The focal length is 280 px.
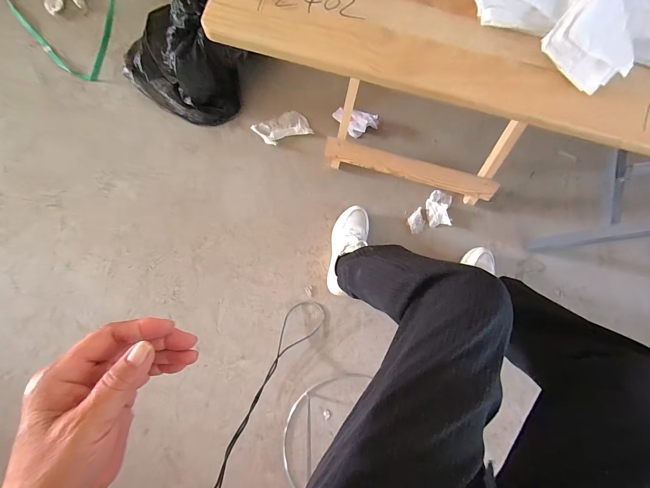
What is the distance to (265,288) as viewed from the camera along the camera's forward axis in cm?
78.8

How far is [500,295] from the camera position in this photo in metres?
0.35

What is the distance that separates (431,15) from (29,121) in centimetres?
114.2

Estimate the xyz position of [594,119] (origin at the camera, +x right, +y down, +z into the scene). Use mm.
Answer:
(323, -149, 337)

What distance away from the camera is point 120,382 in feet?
0.60

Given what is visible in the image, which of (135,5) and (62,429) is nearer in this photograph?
(62,429)

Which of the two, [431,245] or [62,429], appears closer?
[62,429]

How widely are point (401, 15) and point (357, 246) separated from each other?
462mm

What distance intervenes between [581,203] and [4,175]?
173.1 centimetres

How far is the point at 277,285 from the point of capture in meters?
0.79

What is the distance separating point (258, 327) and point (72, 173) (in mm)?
719

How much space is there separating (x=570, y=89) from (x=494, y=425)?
2.588 ft

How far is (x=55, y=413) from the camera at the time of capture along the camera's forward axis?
0.17m

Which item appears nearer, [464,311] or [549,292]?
[464,311]

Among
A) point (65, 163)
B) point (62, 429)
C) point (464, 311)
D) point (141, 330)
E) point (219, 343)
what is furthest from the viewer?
point (65, 163)

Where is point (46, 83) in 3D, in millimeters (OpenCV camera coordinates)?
(-851, -492, 859)

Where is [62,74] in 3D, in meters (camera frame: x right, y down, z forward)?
(-0.806, -0.519, 0.861)

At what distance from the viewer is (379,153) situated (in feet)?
2.58

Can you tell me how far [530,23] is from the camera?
33.1 centimetres

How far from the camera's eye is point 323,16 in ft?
1.11

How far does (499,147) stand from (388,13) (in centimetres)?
53.6

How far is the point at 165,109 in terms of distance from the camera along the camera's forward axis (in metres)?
0.83

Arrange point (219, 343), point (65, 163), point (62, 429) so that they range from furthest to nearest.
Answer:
1. point (65, 163)
2. point (219, 343)
3. point (62, 429)
